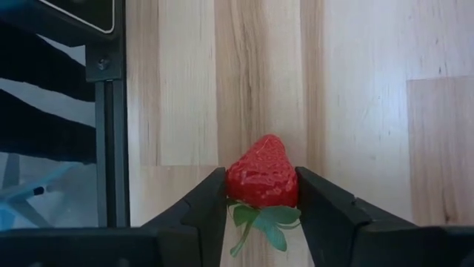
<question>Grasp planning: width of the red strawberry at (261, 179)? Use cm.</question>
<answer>~2.6 cm</answer>
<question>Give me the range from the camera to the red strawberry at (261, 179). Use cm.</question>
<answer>~9.0 cm</answer>
